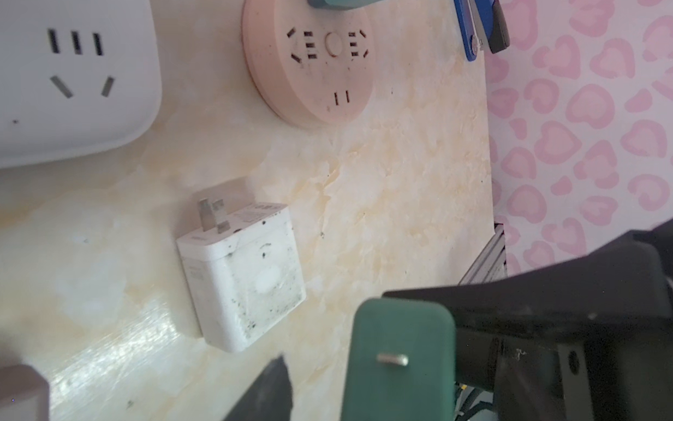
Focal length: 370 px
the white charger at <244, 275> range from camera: 199 mm
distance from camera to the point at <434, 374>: 88 mm
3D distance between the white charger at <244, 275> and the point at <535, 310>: 142 mm
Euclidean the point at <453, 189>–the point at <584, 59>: 324 mm
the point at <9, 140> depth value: 129 mm
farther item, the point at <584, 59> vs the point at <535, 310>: the point at <584, 59>
